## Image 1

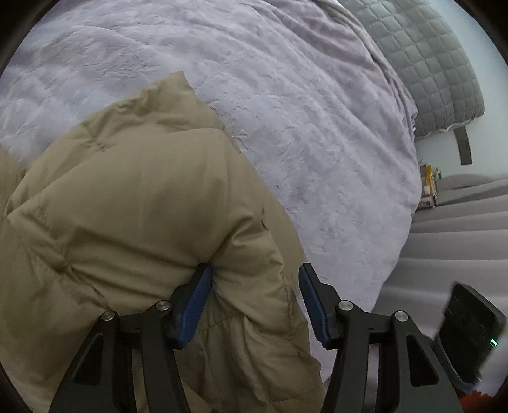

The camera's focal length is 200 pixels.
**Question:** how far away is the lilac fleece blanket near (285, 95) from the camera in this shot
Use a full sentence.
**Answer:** The camera depth at the lilac fleece blanket near (285, 95) is 25.8 cm.

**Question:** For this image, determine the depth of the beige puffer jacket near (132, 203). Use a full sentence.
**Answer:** The distance from the camera to the beige puffer jacket near (132, 203) is 8.6 cm.

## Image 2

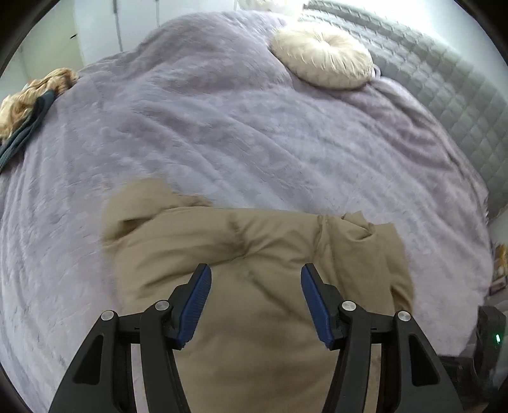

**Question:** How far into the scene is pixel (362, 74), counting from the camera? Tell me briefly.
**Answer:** The distance between the lens and pixel (362, 74) is 44.5 cm.

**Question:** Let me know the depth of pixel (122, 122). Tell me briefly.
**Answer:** Pixel (122, 122) sits 33.3 cm from the camera.

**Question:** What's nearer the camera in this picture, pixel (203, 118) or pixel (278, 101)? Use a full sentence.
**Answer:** Looking at pixel (203, 118) and pixel (278, 101), what sits nearer the lens is pixel (203, 118).

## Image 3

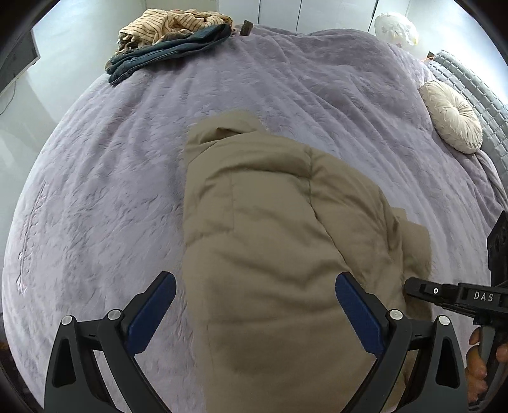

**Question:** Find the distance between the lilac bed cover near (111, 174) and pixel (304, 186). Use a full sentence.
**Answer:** The distance of the lilac bed cover near (111, 174) from pixel (304, 186) is about 32.5 cm.

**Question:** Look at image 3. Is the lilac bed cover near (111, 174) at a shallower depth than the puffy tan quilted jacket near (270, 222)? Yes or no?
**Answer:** No

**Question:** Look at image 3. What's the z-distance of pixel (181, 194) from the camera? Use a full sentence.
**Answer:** From where the picture was taken, pixel (181, 194) is about 27.4 cm away.

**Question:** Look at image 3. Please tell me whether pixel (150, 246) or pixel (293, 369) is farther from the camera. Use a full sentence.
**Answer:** Out of pixel (150, 246) and pixel (293, 369), the one further from the camera is pixel (150, 246).

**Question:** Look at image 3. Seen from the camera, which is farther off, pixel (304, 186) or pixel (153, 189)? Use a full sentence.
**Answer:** Of pixel (304, 186) and pixel (153, 189), the one sitting further away is pixel (153, 189).

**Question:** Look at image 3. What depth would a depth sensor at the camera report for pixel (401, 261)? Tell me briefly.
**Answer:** The distance between the lens and pixel (401, 261) is 16.8 cm.

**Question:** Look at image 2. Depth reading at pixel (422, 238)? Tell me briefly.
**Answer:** Pixel (422, 238) is at a depth of 30.4 cm.

